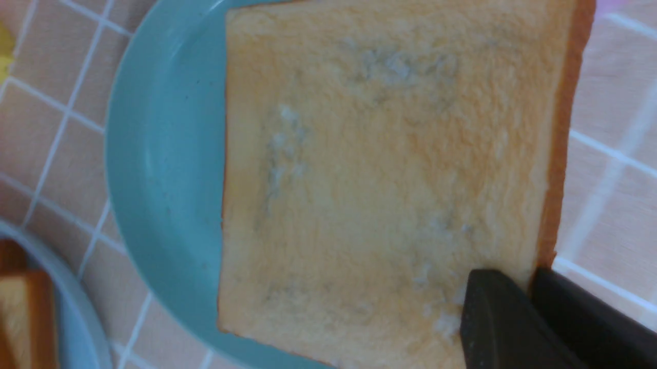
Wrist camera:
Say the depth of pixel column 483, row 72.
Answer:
12.2 cm
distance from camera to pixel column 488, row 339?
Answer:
9.2 cm
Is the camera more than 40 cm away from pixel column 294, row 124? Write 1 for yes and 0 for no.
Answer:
0
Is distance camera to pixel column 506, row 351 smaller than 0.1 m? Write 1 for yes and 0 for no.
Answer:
1
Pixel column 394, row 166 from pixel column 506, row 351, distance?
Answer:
6.8 cm
